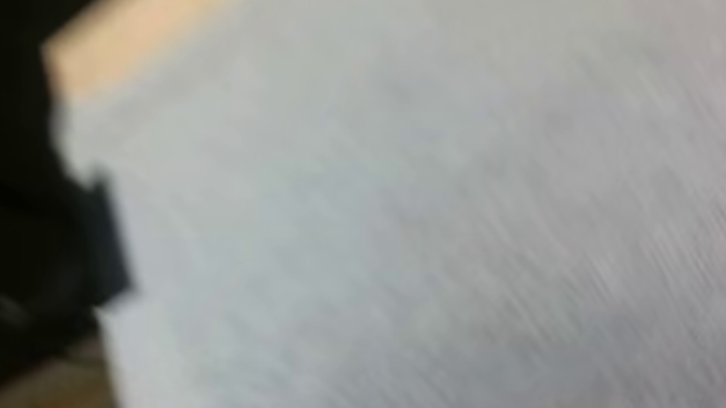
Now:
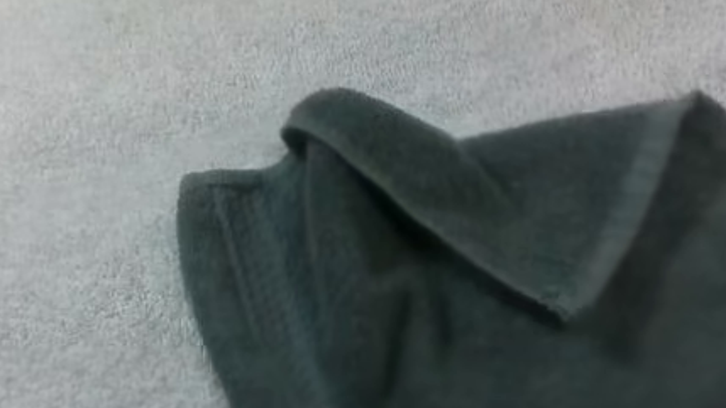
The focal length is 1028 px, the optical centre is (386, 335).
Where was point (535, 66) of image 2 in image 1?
out of view
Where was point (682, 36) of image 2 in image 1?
out of view
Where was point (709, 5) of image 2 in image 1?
out of view
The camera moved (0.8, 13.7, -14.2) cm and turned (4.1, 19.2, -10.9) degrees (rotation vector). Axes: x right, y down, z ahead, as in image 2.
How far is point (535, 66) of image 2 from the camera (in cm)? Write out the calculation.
Match in image 1: out of view, so can't triangulate
Depth ≈ 33.0 cm
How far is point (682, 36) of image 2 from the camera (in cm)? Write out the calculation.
Match in image 1: out of view, so can't triangulate
Depth ≈ 32.9 cm
